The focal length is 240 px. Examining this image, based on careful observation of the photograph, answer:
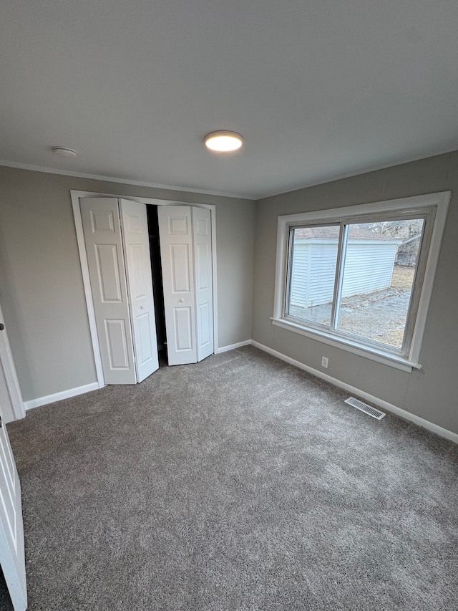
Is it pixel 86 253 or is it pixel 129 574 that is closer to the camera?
pixel 129 574

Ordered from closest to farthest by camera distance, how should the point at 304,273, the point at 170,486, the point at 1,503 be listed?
the point at 1,503 < the point at 170,486 < the point at 304,273

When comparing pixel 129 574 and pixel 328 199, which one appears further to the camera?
pixel 328 199

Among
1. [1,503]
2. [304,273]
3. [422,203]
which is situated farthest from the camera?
[304,273]

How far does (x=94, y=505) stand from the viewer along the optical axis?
60.8 inches

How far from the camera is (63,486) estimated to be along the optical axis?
1667 millimetres

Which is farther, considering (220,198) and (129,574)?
(220,198)

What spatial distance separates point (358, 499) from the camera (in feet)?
5.18

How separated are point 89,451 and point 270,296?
278 centimetres

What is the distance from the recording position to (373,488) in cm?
165

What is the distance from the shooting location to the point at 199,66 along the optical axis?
3.28 ft

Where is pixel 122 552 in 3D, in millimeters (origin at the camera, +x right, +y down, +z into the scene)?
(-572, 1329, 1300)

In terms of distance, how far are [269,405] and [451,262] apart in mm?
2025

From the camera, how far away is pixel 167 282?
10.1 ft

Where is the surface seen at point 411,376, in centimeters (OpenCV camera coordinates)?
(169, 66, 224)

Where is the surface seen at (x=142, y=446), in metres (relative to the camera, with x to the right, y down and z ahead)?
(-0.72, 1.17, 2.01)

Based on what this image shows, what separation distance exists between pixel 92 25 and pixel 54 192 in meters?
1.93

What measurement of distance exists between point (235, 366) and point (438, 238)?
8.35 ft

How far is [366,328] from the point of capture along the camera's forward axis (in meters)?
2.64

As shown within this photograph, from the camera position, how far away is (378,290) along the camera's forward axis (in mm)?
2516

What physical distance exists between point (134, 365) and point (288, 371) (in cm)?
196

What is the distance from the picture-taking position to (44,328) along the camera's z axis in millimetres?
2441

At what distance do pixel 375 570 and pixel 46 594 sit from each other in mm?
1609
